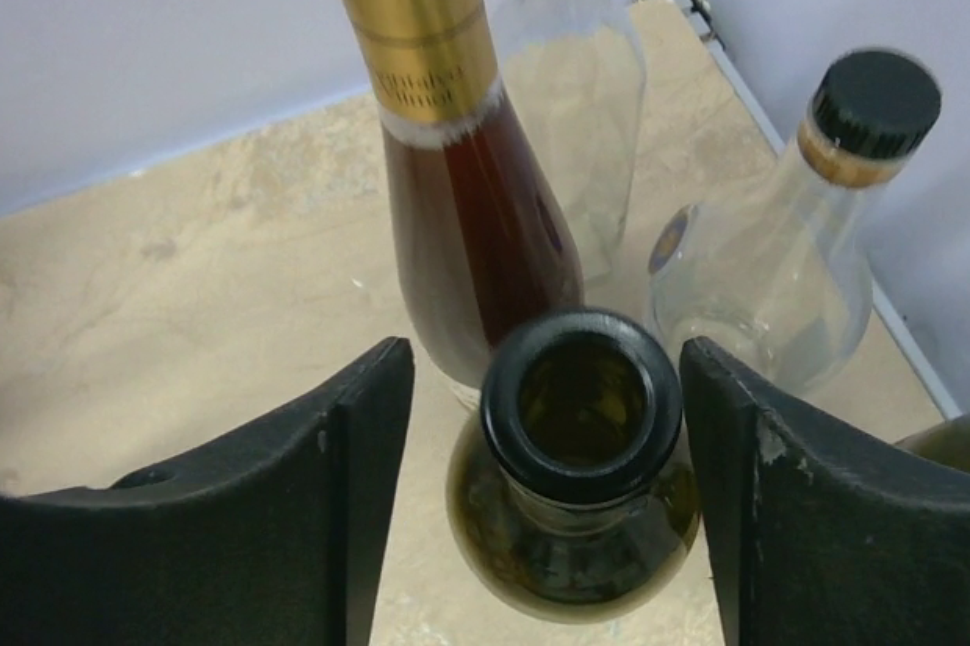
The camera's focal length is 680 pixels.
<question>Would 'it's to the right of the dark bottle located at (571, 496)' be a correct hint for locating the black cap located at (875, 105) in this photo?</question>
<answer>yes</answer>
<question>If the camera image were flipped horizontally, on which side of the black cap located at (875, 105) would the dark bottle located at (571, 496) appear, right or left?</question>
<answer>right</answer>
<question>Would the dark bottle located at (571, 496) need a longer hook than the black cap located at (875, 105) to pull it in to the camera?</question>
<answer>no</answer>
